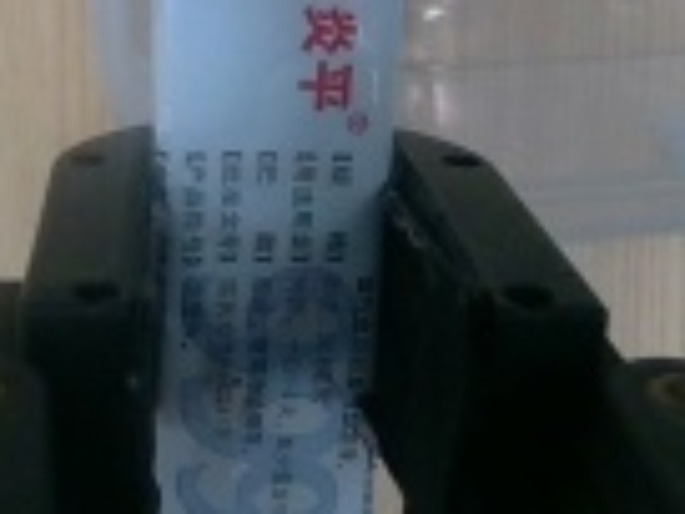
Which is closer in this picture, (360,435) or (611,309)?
(360,435)

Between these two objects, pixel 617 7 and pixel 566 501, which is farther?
pixel 617 7

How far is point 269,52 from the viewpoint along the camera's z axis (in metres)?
0.09

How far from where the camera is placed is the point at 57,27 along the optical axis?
0.23 m

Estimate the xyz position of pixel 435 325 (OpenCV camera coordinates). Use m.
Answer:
(0.007, 0.005, 0.087)

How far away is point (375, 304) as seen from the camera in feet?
0.32

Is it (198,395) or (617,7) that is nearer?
(198,395)

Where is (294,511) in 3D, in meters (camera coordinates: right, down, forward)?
(-0.005, 0.023, 0.101)

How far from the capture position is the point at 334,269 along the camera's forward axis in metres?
0.10

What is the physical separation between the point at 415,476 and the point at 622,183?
0.20 metres

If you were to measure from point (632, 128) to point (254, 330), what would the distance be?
0.20m

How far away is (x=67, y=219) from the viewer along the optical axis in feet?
0.28

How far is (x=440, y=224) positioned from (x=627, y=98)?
197mm

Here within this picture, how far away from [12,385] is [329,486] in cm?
3.7

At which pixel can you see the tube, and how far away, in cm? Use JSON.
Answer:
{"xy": [264, 153], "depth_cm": 9.2}

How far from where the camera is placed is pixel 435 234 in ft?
0.30

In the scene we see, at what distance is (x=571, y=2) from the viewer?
10.37 inches

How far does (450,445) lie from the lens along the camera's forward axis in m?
0.08
